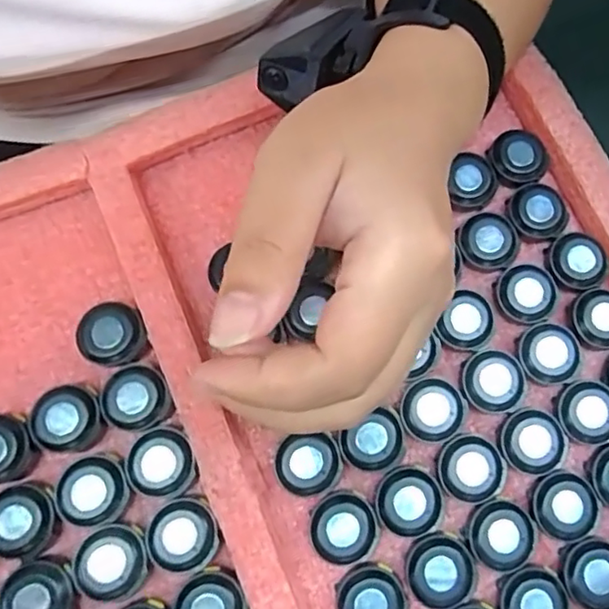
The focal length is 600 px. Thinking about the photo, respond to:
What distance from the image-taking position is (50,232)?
31.6cm

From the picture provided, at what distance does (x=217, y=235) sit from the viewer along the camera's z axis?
1.009 ft

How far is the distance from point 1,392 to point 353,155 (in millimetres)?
221

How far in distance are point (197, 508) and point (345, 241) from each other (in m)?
0.16

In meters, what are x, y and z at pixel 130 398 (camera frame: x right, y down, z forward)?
(-0.074, 0.039, 0.288)

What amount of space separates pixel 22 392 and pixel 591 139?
30.1 centimetres

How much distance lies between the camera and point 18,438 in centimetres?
29.1

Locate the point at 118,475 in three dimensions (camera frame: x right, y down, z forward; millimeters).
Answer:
(-77, 72, 285)

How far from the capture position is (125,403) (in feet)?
0.94

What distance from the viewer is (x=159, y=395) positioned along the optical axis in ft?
0.95

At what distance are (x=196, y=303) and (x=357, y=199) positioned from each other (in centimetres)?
16.0

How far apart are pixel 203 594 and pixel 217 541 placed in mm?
20

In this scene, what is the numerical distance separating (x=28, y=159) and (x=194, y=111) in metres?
0.08

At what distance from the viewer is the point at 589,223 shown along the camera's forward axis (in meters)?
0.28

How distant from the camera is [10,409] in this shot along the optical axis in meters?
0.30

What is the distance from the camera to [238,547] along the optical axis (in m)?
0.27

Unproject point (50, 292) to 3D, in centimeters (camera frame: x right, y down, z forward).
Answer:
(-11.8, -0.9, 31.2)

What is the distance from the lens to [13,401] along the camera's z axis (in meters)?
0.30
